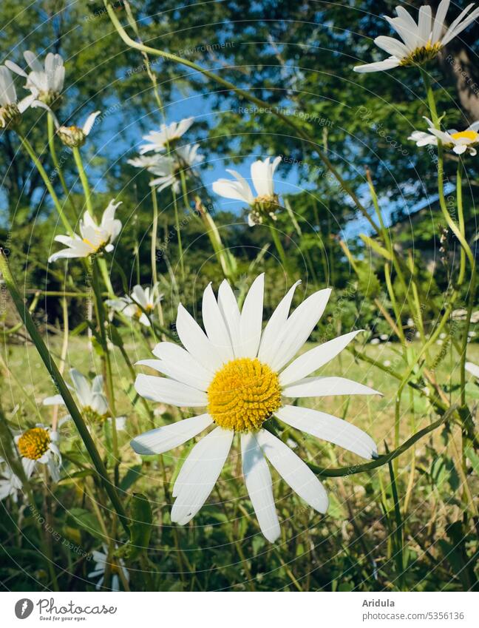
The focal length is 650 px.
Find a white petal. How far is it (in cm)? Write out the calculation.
Location: (259, 486)
Endpoints: (246, 433), (273, 542)
Span in pixels = √((273 - 246)² + (542 - 433)²) = 112 px
Actual span ≈ 2.2 cm
Distance from the camera = focal length × actual span / span in pixels = 650 × 2.2 / 112 = 12.8 cm
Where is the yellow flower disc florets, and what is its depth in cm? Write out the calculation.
Location: (243, 395)
Endpoints: (214, 421), (270, 369)
Span in pixels = √((270 - 214)² + (421 - 369)²) = 76 px
Actual span ≈ 1.6 cm
Distance from the camera = focal length × actual span / span in pixels = 650 × 1.6 / 76 = 13.7 cm
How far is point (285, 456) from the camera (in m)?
0.127
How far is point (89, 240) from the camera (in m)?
0.167
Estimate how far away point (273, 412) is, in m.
0.131
